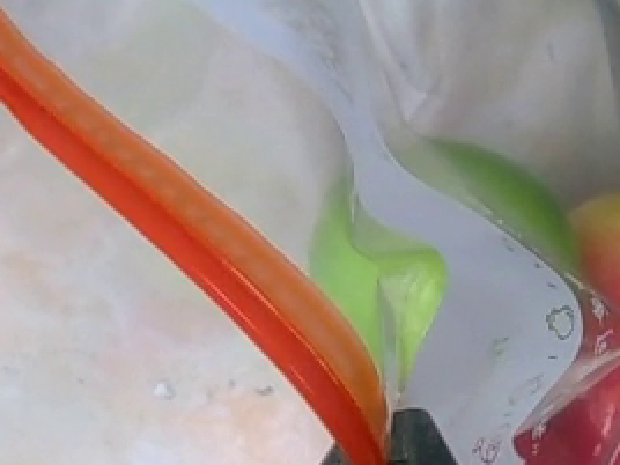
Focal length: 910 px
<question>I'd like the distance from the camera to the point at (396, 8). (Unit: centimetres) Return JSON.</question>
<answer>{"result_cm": 35.4}</answer>
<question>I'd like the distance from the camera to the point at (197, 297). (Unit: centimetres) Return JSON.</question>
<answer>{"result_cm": 37.8}</answer>
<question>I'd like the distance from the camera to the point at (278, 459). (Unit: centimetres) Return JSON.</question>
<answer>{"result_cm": 37.4}</answer>
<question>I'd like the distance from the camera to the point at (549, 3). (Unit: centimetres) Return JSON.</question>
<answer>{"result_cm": 34.1}</answer>
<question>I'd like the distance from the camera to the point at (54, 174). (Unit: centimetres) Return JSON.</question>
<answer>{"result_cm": 38.7}</answer>
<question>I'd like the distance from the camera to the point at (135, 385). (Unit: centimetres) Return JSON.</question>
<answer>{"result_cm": 38.5}</answer>
